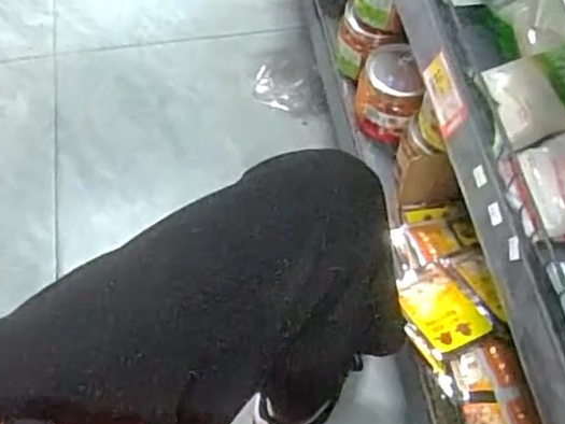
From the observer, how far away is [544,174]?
61.2cm

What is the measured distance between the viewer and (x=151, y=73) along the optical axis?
4.301 ft

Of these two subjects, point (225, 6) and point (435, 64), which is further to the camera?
point (225, 6)

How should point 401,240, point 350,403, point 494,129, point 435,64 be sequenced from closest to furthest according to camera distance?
point 494,129 < point 435,64 < point 401,240 < point 350,403

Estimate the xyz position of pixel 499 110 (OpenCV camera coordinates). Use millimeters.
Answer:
(200, -93, 642)

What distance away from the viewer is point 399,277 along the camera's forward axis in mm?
825

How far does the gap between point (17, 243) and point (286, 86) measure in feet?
1.771

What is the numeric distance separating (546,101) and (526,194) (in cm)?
9.1

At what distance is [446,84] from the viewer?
71.5 centimetres

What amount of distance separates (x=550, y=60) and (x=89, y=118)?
85.0cm

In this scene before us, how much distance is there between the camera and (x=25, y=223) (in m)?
1.139

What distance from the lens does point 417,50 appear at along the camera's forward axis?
0.909m

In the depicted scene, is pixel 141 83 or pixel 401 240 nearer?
pixel 401 240

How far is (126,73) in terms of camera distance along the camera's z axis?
130.2 cm

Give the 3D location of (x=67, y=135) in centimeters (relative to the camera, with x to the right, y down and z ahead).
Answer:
(-38.8, -13.9, 124.1)

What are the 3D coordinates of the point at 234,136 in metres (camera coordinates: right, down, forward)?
(-0.084, -0.132, 1.203)

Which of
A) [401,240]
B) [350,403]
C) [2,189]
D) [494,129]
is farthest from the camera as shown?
[2,189]

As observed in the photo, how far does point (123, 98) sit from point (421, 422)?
764 mm

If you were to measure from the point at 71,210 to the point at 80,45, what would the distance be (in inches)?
14.05

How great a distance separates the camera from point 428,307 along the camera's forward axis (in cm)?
78.7

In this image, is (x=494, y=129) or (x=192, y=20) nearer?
(x=494, y=129)

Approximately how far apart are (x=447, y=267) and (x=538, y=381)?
0.848ft

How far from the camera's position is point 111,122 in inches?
48.73
